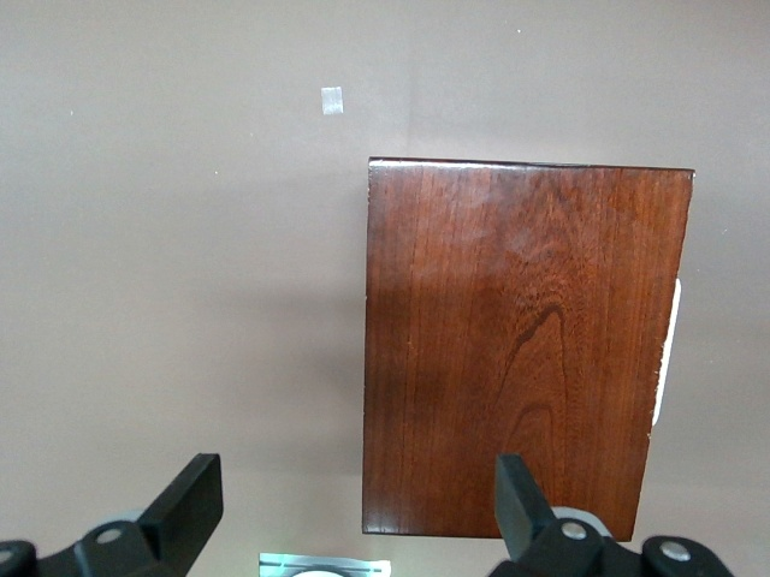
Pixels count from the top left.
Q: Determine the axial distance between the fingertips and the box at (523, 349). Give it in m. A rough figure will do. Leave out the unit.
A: 0.23
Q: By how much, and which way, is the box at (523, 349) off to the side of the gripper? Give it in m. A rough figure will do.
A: 0.12 right
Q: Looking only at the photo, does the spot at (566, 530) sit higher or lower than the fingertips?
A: lower
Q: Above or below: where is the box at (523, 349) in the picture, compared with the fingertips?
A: above
